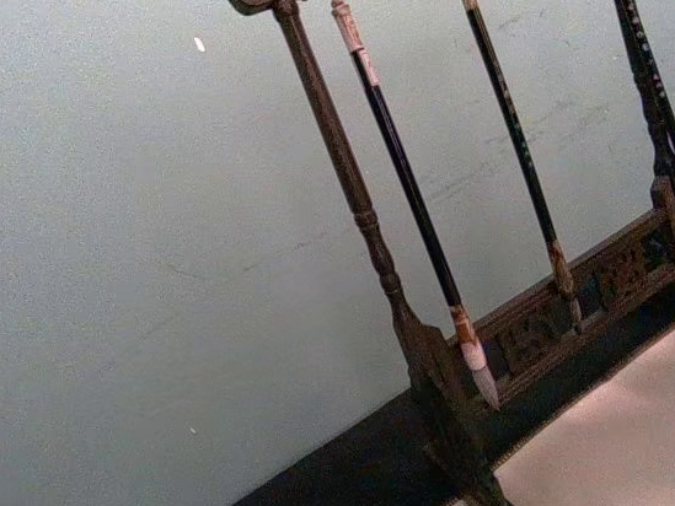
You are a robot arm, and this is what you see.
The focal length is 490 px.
point (x=389, y=358) z distance from camera: 17.3 inches
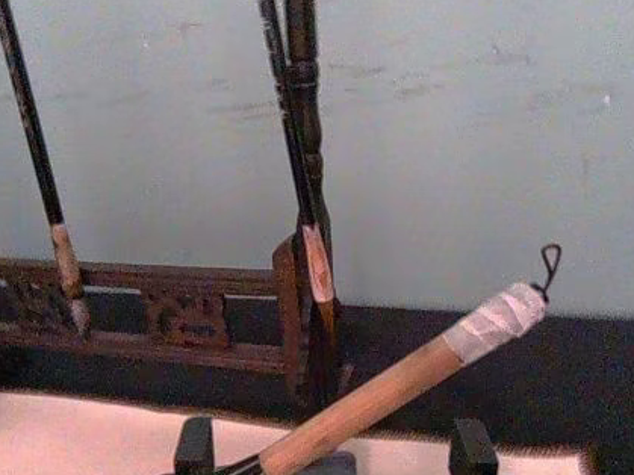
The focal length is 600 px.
point (x=627, y=392) z distance from camera: 13.6 inches
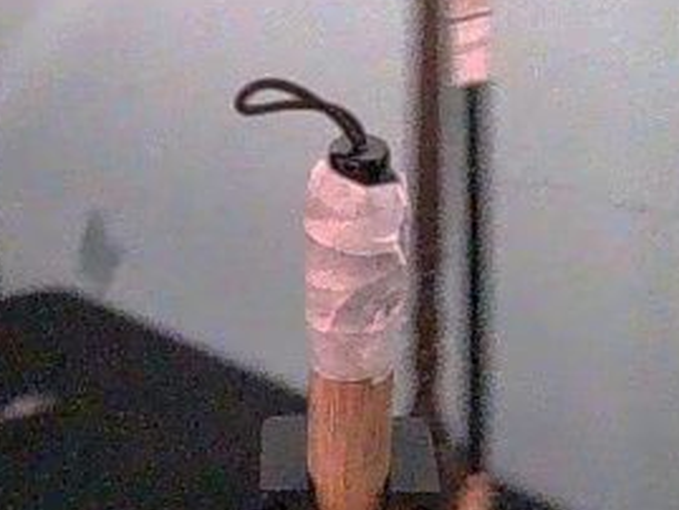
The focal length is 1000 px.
point (x=569, y=49) z distance from camera: 18.4 inches
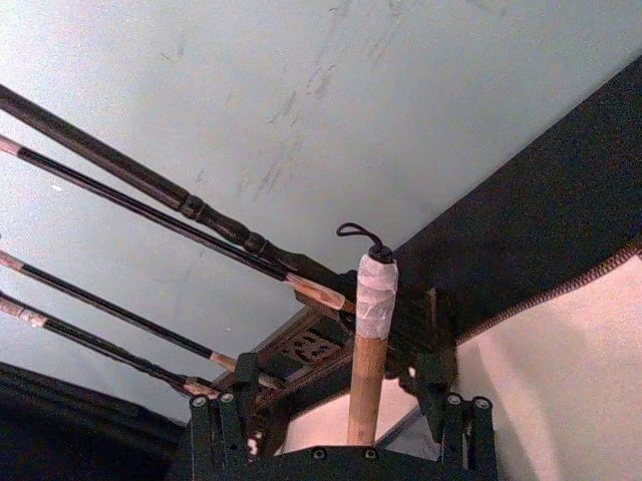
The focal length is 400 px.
point (x=483, y=103) z distance from camera: 12.3 inches
